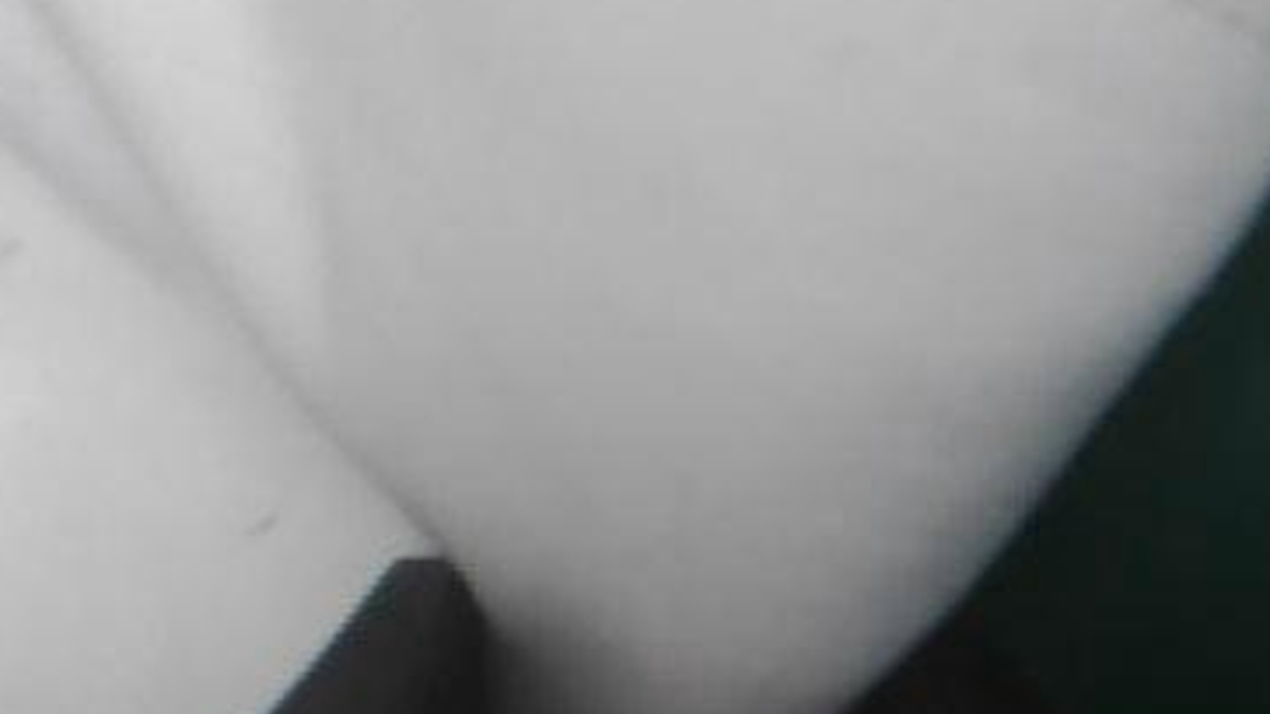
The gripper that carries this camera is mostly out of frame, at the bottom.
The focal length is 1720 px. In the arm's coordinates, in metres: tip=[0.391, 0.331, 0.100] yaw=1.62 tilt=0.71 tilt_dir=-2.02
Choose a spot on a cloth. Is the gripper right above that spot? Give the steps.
Cloth: at (264, 5)
Going straight down, the gripper lands at: (662, 684)
Offset right in the picture ≈ -0.025 m
Offset up in the picture ≈ 0.047 m
Picture right, in the arm's axes = (cos(yaw), sin(yaw)) = (cos(1.62), sin(1.62)) = (-0.049, 0.999)
Picture up, in the arm's axes = (-sin(yaw), cos(yaw)) = (-0.999, -0.049)
Move = offset right * picture right + offset up * picture up = -0.025 * (-0.049, 0.999) + 0.047 * (-0.999, -0.049) = (-0.046, -0.027) m
Goal = tip + move = (0.391, 0.331) + (-0.046, -0.027) = (0.345, 0.304) m
Length of the move = sqrt((-0.046)^2 + (-0.027)^2) = 0.053 m
Lined up (within 0.02 m)? 0.053 >= 0.02, so no
